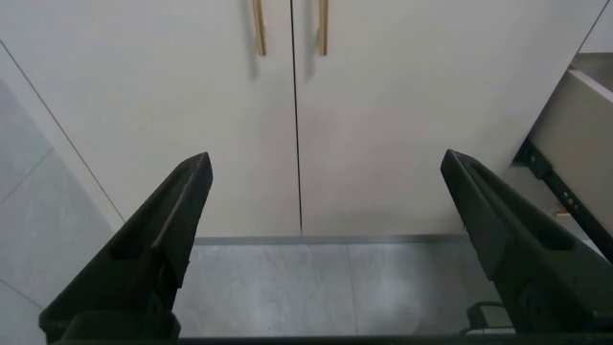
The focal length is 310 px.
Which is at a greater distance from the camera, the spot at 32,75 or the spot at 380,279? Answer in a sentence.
My answer is the spot at 380,279.
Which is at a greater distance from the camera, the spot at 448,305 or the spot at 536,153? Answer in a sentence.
My answer is the spot at 448,305.
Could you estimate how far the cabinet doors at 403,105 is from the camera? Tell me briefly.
Approximately 0.518 m.
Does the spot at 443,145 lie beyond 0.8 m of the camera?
nope
